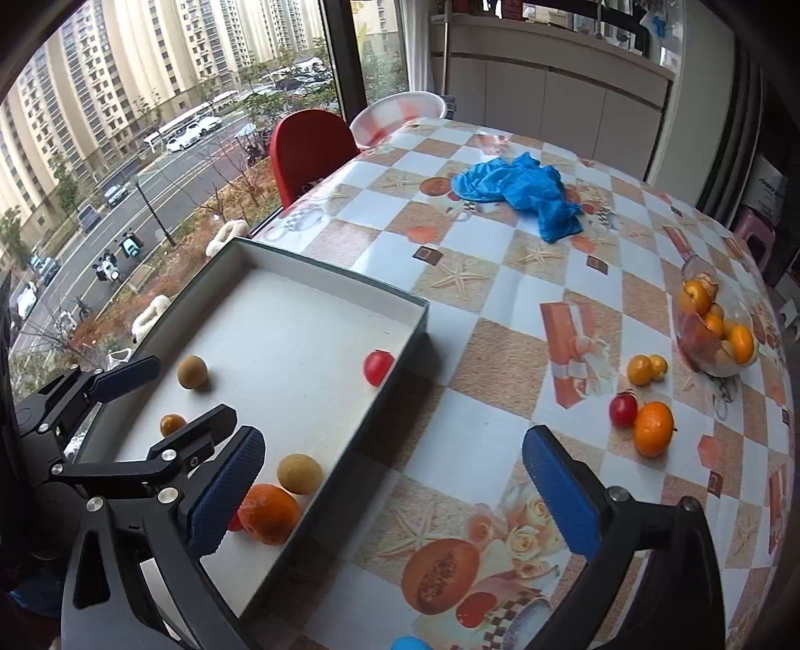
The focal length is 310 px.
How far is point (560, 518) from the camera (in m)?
0.07
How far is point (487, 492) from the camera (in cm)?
16.3
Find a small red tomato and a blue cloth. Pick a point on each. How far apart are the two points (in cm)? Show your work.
Small red tomato: at (379, 362), depth: about 19.7 cm
Blue cloth: at (531, 188), depth: about 28.1 cm
Gap across the image: about 24.2 cm
Depth gap = 28.1 - 19.7 = 8.4 cm
Total distance = sqrt(gap across the image^2 + depth gap^2) = sqrt(24.2^2 + 8.4^2) = 25.6 cm
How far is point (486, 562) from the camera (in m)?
0.14
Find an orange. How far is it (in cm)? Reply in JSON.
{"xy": [268, 511], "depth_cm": 13.3}
